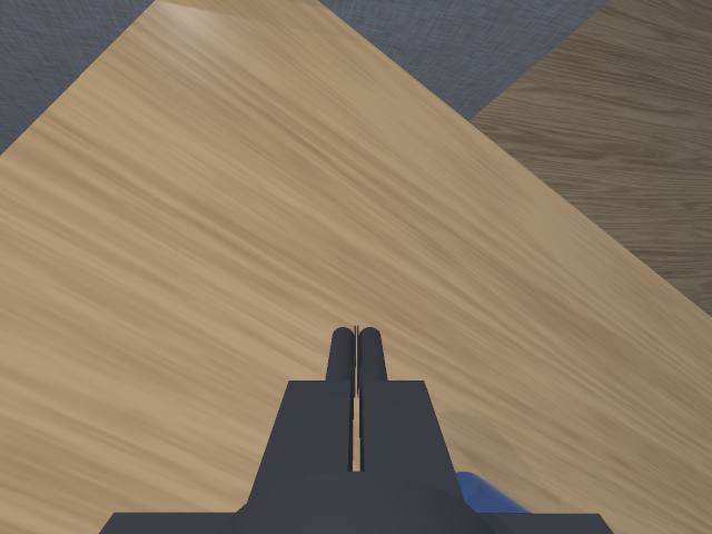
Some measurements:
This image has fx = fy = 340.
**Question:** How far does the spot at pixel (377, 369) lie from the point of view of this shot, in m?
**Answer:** 0.12 m from the camera.

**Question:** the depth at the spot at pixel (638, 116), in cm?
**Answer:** About 153 cm from the camera.

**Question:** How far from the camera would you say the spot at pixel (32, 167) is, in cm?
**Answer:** The camera is 18 cm from the spot at pixel (32, 167).

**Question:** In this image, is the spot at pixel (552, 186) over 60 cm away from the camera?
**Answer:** Yes

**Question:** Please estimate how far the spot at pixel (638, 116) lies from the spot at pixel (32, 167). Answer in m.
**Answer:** Roughly 2.06 m.

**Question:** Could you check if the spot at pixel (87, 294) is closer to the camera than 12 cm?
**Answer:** No

